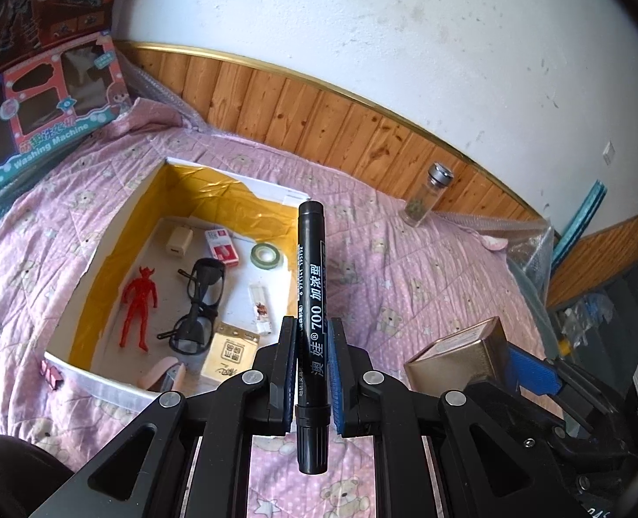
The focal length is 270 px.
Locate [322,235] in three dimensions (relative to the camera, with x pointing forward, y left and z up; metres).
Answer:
(0.139, -0.002, 0.012)

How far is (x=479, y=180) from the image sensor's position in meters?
0.76

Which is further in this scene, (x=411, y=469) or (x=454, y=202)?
(x=454, y=202)

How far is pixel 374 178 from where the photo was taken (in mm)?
781

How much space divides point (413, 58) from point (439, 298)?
60.1cm

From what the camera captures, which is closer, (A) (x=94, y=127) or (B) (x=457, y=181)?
(A) (x=94, y=127)

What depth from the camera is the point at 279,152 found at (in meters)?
0.70

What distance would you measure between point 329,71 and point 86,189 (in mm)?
616

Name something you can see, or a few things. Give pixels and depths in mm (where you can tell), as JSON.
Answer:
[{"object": "plastic bag", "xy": [531, 249], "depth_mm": 902}, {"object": "pink hair clip", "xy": [51, 374]}, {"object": "metal lid", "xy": [440, 174], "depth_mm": 617}, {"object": "wooden wall panel", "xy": [312, 109], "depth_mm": 637}, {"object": "black marker pen", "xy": [310, 280], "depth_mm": 126}, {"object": "tape roll", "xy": [266, 254], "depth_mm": 434}]

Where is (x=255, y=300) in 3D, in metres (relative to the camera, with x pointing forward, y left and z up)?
(0.374, 0.089, -0.059)

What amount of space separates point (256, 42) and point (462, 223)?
86.8cm

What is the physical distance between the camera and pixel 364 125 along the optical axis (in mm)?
666

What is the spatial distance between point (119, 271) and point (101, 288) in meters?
0.04

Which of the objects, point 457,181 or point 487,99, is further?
point 457,181

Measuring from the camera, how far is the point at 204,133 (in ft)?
2.09

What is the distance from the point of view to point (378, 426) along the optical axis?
64 millimetres

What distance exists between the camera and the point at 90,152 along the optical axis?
1.329 ft

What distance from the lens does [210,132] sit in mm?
647
